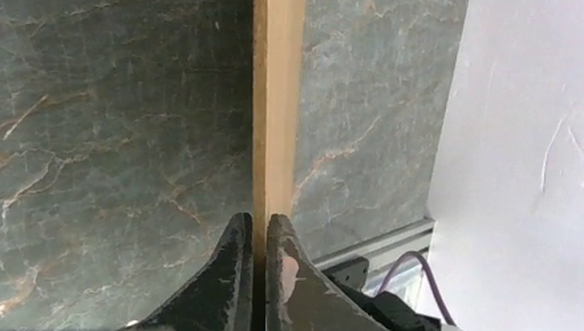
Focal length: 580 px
* **larger camera distance the surface at (219, 165) or the surface at (68, 286):** The surface at (219, 165).
* **the surface at (219, 165) / the surface at (246, 97) distance:** 5.8 cm.
* **range the surface at (68, 286) to the surface at (166, 57):** 16.3 cm.
* **greater camera distance (the surface at (494, 245), the surface at (246, 97)):** The surface at (494, 245).
